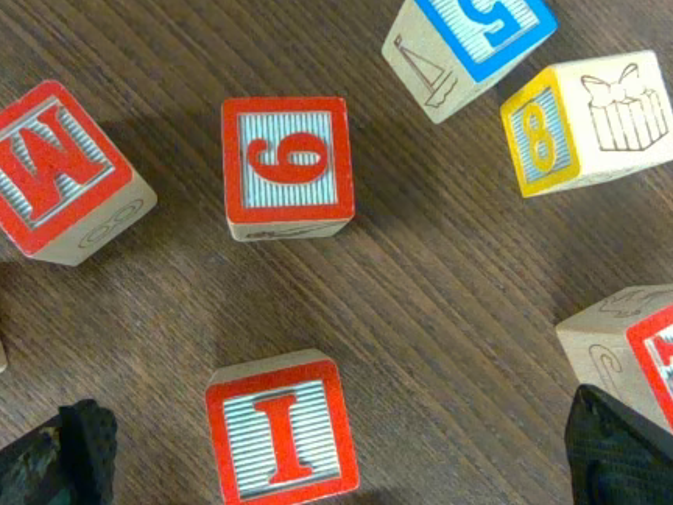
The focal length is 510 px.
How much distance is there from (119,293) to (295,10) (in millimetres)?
100

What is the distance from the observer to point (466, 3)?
130mm

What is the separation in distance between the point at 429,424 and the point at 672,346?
0.216 ft

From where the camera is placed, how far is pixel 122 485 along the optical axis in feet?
0.436

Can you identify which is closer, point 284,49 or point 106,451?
point 106,451

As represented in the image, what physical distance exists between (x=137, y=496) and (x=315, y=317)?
0.220 feet

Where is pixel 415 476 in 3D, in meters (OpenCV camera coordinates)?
(0.022, 0.064, 0.145)

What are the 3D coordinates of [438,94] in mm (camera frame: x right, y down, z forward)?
(29, -45, 145)

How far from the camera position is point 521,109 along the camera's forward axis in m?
0.150

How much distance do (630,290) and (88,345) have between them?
0.158 m

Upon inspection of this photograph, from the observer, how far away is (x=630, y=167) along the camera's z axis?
0.438 feet

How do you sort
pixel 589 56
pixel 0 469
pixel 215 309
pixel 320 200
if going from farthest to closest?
1. pixel 589 56
2. pixel 215 309
3. pixel 320 200
4. pixel 0 469

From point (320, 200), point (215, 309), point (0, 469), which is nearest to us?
point (0, 469)

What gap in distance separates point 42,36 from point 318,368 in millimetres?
124

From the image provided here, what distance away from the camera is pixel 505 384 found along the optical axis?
152mm

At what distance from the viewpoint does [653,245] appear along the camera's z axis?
165 millimetres

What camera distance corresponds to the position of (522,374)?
153mm

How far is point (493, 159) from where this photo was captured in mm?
160

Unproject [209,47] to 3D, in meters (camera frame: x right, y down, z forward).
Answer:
(-0.038, -0.061, 0.150)

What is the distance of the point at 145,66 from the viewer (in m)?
0.146

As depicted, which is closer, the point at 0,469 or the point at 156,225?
the point at 0,469

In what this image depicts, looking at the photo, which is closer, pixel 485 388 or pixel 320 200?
pixel 320 200

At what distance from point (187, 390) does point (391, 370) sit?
0.189 ft
